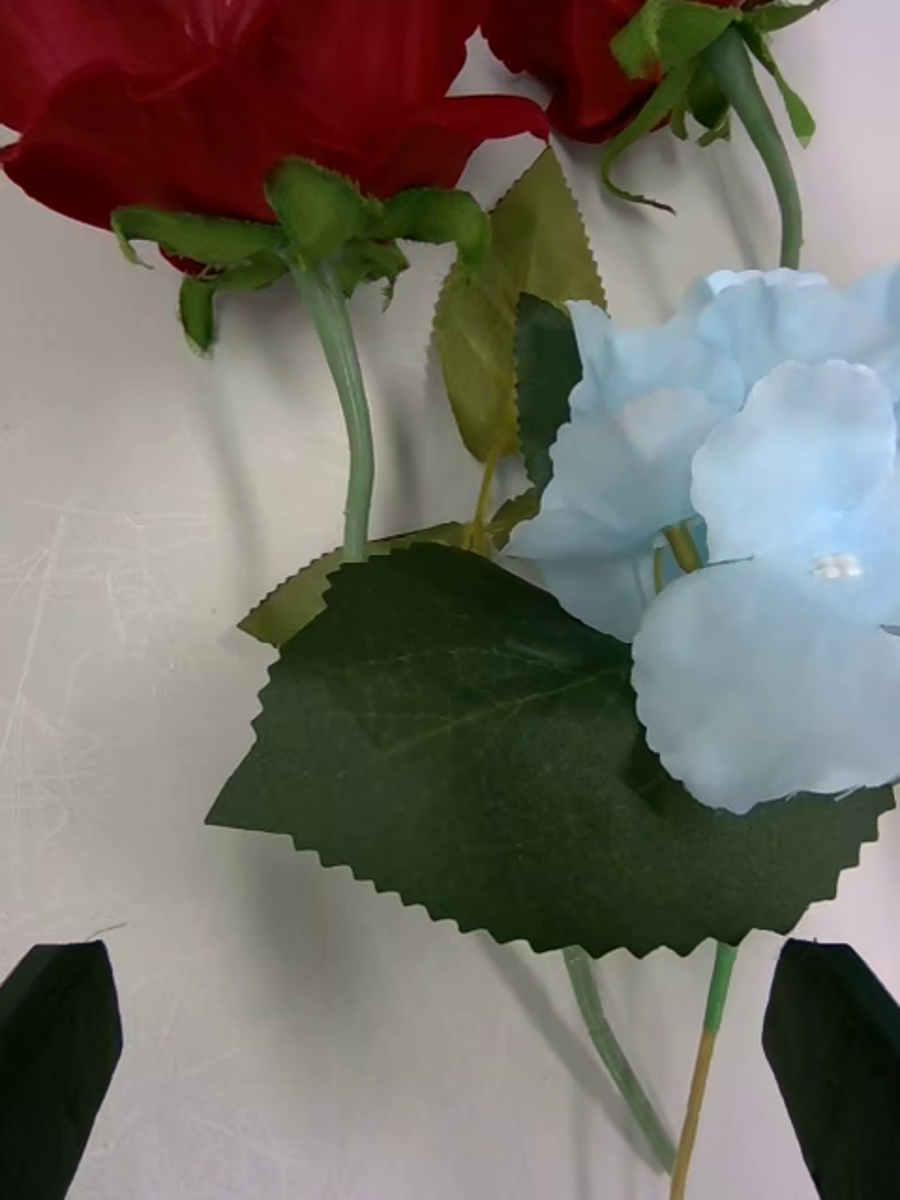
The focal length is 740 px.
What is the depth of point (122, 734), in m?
0.16
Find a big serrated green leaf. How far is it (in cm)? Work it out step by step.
Location: (507, 752)
Edges: (275, 662), (829, 897)
Span in the image = sqrt((829 - 275)**2 + (897 - 662)**2) = 602 px
Actual span ~ 8.5 cm
Distance from the camera = focal length * actual span / span in the image = 740 * 8.5 / 602 = 10.4 cm
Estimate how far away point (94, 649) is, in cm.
15.5
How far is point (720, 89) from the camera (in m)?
0.17
